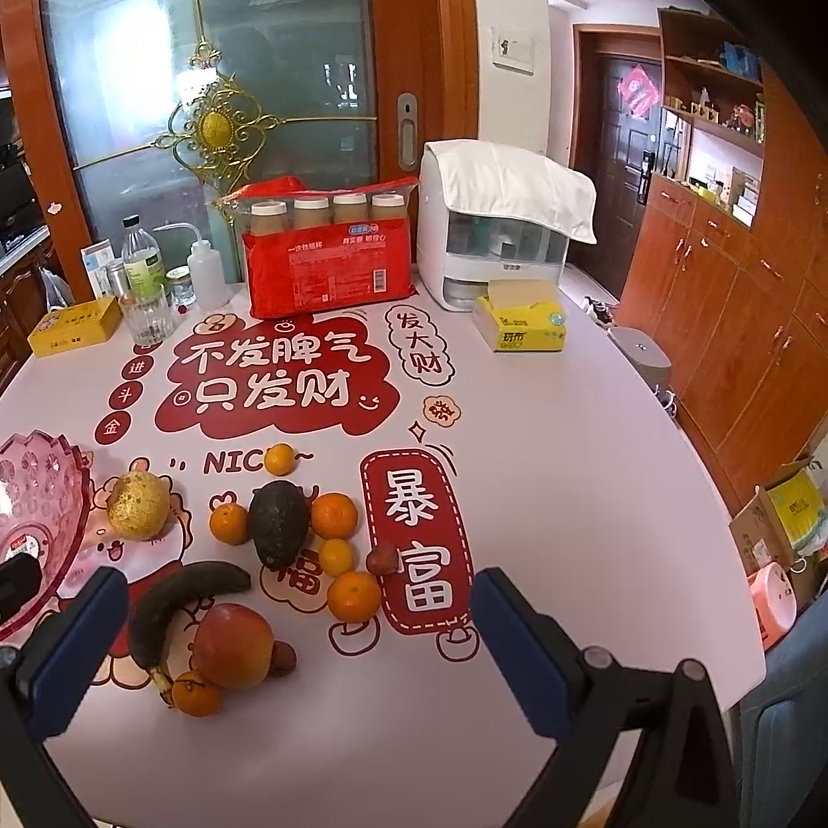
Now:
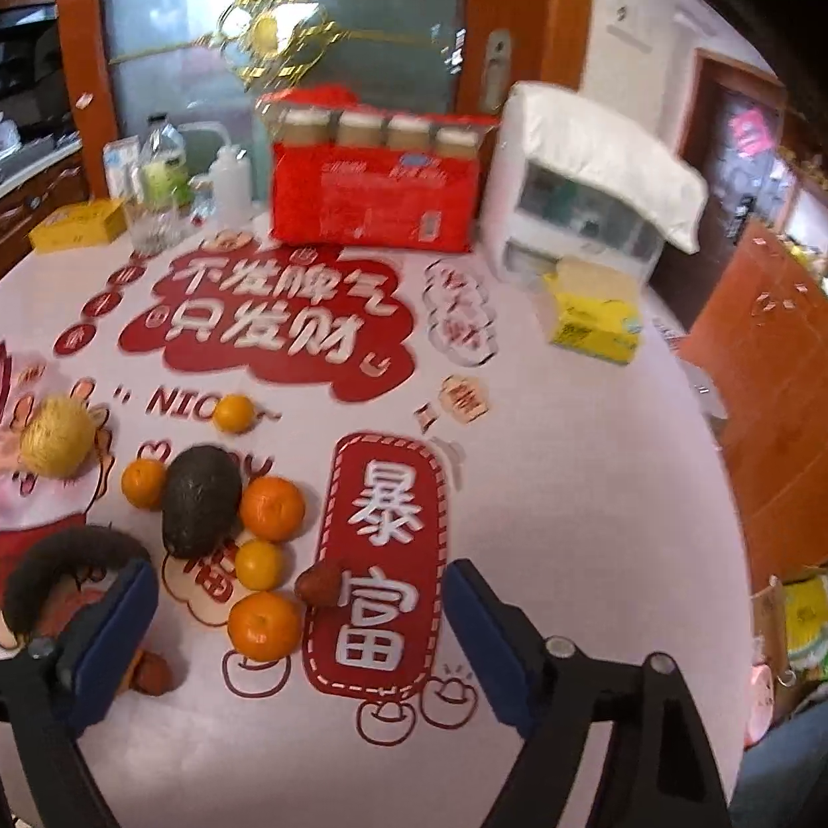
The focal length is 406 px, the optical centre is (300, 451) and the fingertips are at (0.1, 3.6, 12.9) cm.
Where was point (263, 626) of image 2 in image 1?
[356, 594]
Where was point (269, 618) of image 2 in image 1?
[359, 587]
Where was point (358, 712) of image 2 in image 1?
[437, 641]
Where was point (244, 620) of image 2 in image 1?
[341, 594]
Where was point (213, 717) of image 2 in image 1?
[337, 675]
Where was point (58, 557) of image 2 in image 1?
[174, 595]
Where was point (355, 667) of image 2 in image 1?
[424, 611]
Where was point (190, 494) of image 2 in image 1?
[278, 516]
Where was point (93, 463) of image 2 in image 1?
[173, 520]
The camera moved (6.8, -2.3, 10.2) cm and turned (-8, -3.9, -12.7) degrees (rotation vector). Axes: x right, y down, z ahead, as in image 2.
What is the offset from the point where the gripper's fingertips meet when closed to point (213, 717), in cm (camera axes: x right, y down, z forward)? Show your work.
Match in image 1: (337, 675)
Lens distortion: too large to triangulate
Depth ≈ 21.7 cm
Right of the camera ≈ -5.6 cm
Down from the camera ≈ 17.1 cm
From the fingertips = (right, down, depth) − fingertips = (-5.6, 17.1, 21.7) − (0.1, 3.6, 12.9) = (-5.7, 13.5, 8.8) cm
If I closed now, would that point be between the fingertips? no
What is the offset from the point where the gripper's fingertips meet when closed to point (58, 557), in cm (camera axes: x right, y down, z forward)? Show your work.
Match in image 1: (174, 595)
Lens distortion: too large to triangulate
Depth ≈ 25.1 cm
Right of the camera ≈ -17.6 cm
Down from the camera ≈ 7.7 cm
From the fingertips = (right, down, depth) − fingertips = (-17.6, 7.7, 25.1) − (0.1, 3.6, 12.9) = (-17.7, 4.1, 12.2) cm
If I closed now, would that point be between the fingertips? no
